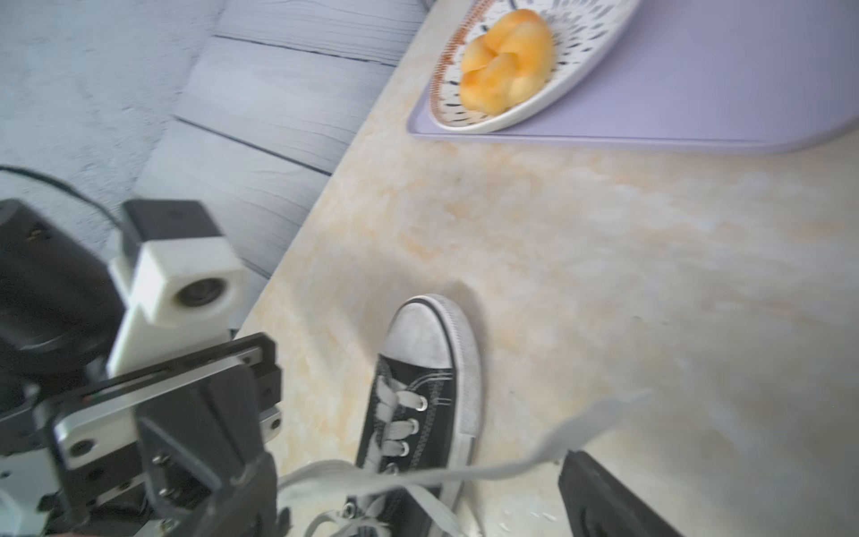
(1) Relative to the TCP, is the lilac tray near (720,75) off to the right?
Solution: Yes
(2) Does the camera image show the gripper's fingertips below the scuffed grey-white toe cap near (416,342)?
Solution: Yes.
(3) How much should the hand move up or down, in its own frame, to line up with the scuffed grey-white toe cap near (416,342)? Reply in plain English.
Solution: The up/down move of the end effector in its own frame that lines it up with the scuffed grey-white toe cap near (416,342) is 4.5 centimeters down.
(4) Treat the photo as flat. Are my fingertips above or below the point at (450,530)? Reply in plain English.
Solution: The fingertips appear above the point at (450,530) in the photo.
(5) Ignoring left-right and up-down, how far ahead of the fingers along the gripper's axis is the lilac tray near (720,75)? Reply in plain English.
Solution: Measured along the approach axis, the fingertips are short of the lilac tray near (720,75) by 14.7 centimeters.
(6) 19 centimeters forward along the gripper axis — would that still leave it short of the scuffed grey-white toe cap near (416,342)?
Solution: No
